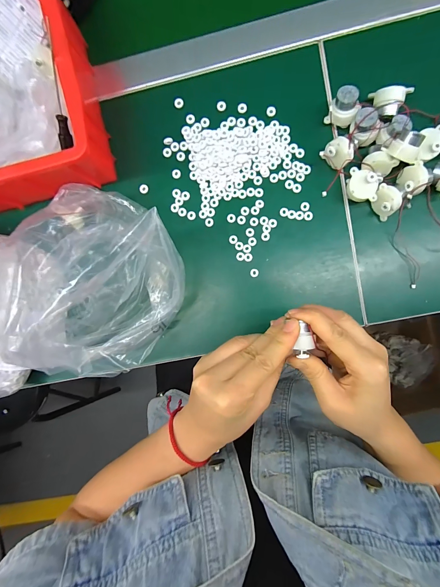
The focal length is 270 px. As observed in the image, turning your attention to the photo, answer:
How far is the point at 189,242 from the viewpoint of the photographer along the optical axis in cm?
36.4

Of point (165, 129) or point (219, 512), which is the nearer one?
point (219, 512)

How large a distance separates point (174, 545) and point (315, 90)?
0.49m

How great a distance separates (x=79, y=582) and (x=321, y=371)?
246mm

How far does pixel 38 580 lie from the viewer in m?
0.21

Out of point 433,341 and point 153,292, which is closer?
point 153,292

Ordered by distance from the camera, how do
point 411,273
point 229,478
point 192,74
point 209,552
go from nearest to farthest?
1. point 209,552
2. point 229,478
3. point 411,273
4. point 192,74

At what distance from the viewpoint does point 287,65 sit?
34.6cm

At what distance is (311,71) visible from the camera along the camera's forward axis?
13.47 inches

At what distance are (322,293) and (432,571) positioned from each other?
0.27 m

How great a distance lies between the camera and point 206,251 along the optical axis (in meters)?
0.36

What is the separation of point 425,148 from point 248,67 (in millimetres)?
231

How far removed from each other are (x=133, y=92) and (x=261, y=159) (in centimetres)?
18.4

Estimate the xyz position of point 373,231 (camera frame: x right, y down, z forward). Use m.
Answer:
(0.196, -0.076, 0.330)

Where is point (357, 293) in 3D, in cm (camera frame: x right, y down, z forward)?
(18.0, 0.1, 33.3)

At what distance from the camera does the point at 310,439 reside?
0.28m

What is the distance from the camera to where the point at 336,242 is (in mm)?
336

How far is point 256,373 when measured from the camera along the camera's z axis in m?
0.20

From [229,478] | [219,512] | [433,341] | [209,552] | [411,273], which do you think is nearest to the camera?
[209,552]

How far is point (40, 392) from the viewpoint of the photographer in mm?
718

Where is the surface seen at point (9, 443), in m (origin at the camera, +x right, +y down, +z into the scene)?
(-0.884, 0.645, 1.153)

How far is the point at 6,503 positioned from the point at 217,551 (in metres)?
1.60

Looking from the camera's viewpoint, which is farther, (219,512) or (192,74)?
(192,74)
